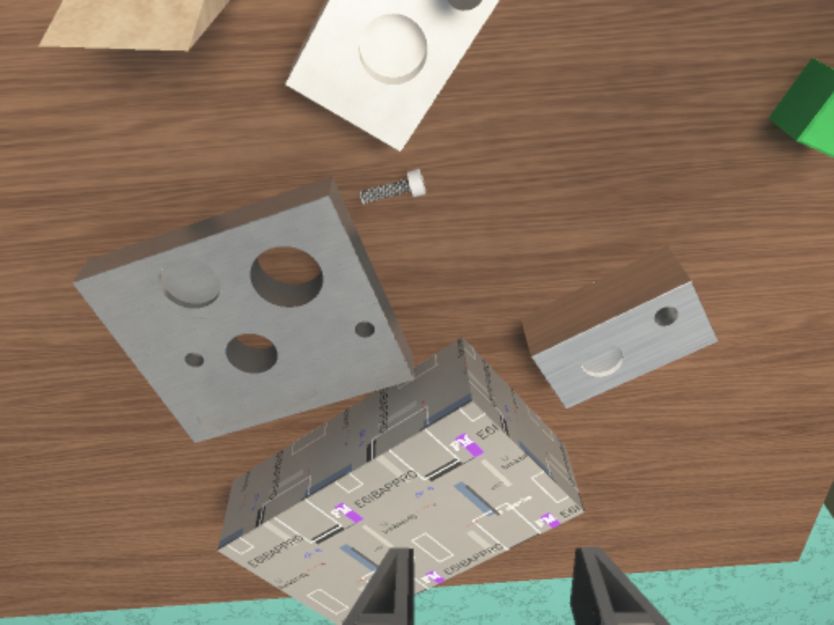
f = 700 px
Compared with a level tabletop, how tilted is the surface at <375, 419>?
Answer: 90 degrees.
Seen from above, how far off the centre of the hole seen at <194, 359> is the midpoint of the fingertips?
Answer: 23 cm.
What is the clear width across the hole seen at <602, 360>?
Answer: 3 cm.
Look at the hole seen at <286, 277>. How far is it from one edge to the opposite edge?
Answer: 4 cm.
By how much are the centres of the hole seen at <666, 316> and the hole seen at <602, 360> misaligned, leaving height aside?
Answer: 5 cm.
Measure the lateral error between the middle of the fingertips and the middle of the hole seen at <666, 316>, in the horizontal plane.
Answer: 21 cm.
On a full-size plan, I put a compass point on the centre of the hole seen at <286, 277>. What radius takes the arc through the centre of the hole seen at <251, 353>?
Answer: 6 cm.
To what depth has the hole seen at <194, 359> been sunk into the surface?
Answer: 1 cm.
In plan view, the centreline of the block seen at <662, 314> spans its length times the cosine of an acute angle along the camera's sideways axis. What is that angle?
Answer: 31 degrees.
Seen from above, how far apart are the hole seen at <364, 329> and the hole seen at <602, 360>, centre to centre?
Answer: 15 cm.
